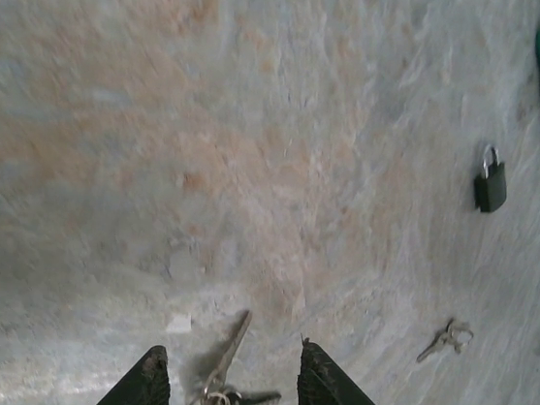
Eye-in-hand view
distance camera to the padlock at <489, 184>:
27.8 cm
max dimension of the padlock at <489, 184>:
5.0 cm
